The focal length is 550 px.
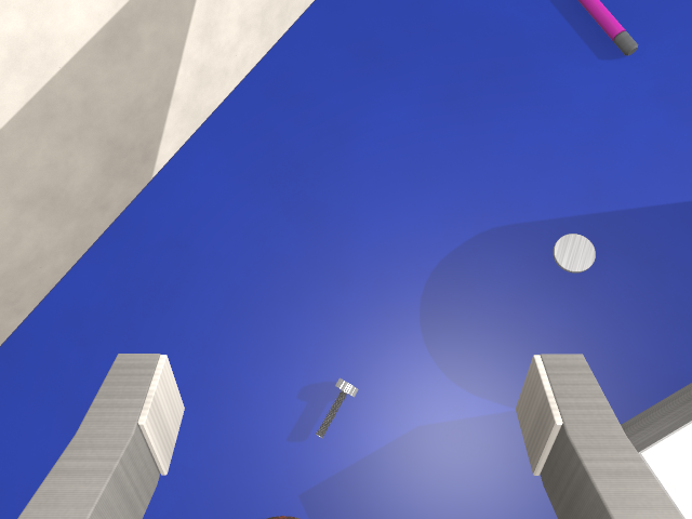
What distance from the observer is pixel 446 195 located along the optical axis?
26.5 cm

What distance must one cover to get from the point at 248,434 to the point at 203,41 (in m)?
0.498

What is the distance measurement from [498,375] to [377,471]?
0.218 feet

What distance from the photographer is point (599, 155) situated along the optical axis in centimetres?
26.5

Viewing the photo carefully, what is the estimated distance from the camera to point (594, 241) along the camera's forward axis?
25.3 cm

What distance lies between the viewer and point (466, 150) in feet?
0.890

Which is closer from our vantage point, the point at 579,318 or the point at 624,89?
the point at 579,318

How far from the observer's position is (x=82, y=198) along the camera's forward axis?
598 mm

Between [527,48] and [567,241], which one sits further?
[527,48]

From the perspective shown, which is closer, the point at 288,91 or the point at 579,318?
the point at 579,318

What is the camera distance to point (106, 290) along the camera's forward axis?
0.873ft

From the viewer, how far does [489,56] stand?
28.6cm

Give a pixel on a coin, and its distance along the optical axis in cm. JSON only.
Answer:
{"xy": [574, 253], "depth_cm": 25.0}

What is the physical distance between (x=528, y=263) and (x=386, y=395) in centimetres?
8.8

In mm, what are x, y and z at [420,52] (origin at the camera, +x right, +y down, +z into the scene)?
(39, -109, 290)

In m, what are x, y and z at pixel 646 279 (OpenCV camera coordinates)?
(0.134, 0.009, 0.246)

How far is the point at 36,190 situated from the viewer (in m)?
0.539

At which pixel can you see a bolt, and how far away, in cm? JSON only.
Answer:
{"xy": [337, 403], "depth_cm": 23.5}

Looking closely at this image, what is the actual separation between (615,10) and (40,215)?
1.765ft
